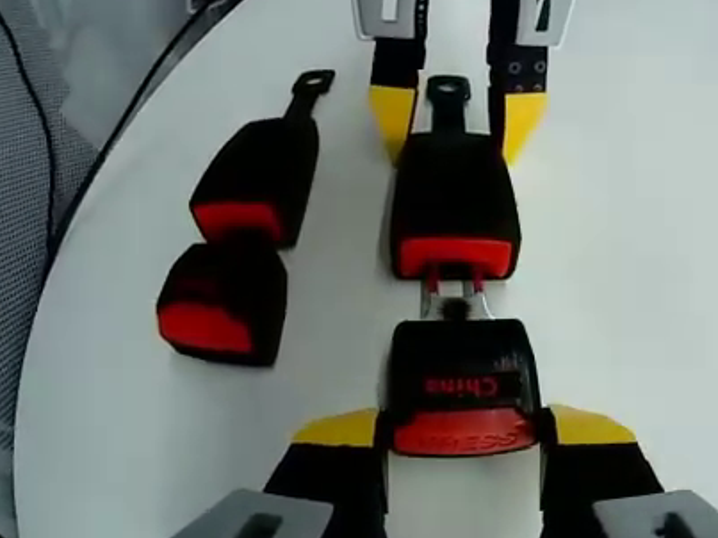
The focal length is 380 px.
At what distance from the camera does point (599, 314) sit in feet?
0.454

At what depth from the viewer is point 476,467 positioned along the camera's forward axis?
0.117 m

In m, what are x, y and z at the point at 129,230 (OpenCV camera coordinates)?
(-0.148, -0.021, 0.207)

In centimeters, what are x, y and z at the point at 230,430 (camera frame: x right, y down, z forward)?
(-5.5, 6.4, 13.8)

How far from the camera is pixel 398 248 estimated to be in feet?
0.478

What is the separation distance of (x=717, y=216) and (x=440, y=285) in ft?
0.609

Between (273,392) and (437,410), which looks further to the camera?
(273,392)

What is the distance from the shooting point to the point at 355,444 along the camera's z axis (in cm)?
8.9

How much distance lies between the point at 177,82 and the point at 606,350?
1.310ft

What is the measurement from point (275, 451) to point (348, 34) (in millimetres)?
334

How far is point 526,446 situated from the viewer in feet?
0.344

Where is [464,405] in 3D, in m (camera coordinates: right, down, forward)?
(0.031, 0.043, 0.108)

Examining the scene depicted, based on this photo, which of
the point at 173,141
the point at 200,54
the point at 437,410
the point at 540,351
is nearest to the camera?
the point at 437,410

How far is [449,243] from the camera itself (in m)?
0.138

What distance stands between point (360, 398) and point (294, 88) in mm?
216

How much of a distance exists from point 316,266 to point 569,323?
11.4 centimetres

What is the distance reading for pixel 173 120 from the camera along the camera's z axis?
0.268 metres

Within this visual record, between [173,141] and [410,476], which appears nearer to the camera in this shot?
[410,476]

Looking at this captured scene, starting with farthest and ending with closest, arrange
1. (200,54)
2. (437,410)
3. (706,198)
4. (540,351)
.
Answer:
(200,54)
(706,198)
(540,351)
(437,410)

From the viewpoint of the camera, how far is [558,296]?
146mm

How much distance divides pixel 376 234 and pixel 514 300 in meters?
0.070

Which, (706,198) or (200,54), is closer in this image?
(706,198)

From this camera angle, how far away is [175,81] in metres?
0.311
